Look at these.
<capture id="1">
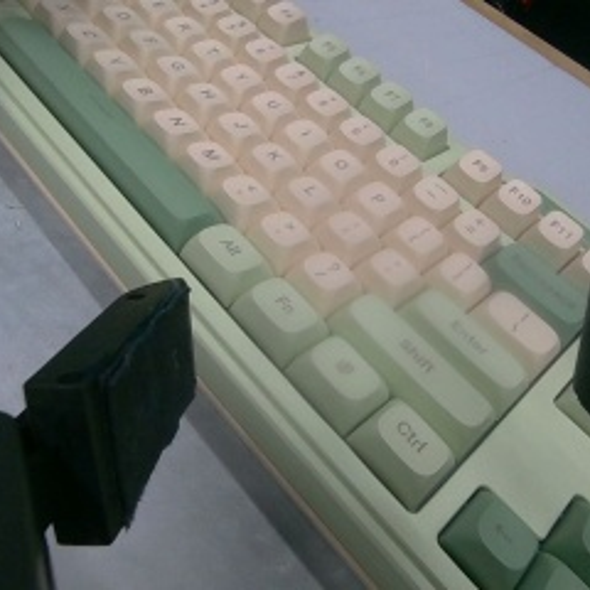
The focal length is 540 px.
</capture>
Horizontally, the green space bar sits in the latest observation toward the left.
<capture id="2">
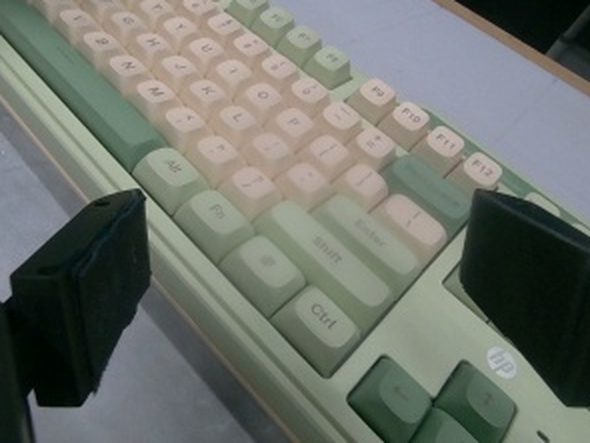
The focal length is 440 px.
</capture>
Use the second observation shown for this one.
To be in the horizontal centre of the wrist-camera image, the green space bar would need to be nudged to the right.
